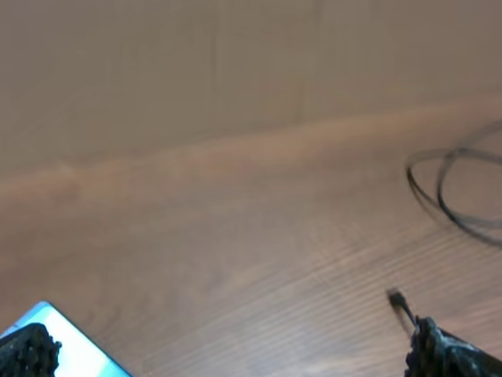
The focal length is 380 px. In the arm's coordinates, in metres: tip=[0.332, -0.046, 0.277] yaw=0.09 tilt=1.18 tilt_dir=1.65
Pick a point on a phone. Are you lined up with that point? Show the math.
Phone: at (90, 370)
Going straight down, the gripper lands: below the image
Error right in the image ~ -0.125 m
Error up in the image ~ 0.083 m
Image right, in the arm's axes = (cos(yaw), sin(yaw)) = (cos(0.09), sin(0.09)) = (0.996, 0.090)
Image up, in the arm's axes = (-sin(yaw), cos(yaw)) = (-0.090, 0.996)
Move = error right * image right + error up * image up = -0.125 * (0.996, 0.090) + 0.083 * (-0.090, 0.996) = (-0.132, 0.071) m
Goal = tip + move = (0.332, -0.046) + (-0.132, 0.071) = (0.200, 0.025) m
Distance to move = sqrt((-0.132)**2 + 0.071**2) = 0.150 m
Lined up (within 0.02 m)? 0.150 >= 0.02, so no
